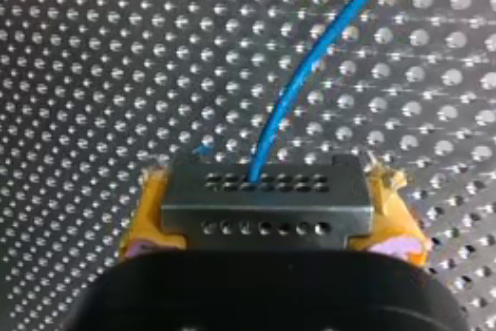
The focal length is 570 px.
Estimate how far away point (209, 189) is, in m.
0.120
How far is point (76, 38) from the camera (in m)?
0.441
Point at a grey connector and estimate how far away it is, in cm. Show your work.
Location: (263, 202)
Edges: (162, 201), (369, 201)
Size in pixels = 369 - 162 = 207 px
Physical size ≈ 4.2 cm
Depth = focal length · physical size / size in pixels = 570 · 4.2 / 207 = 11.6 cm
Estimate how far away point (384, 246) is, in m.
0.114
